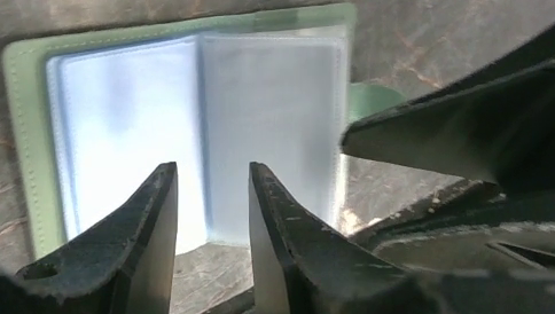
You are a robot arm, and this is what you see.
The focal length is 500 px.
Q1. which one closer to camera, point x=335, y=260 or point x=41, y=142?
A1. point x=335, y=260

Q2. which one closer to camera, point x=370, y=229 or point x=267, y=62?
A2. point x=267, y=62

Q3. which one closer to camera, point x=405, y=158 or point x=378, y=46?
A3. point x=405, y=158

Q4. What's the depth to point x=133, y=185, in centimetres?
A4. approximately 19.7 centimeters

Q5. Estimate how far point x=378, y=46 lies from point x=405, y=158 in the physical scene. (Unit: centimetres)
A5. approximately 8.1 centimeters

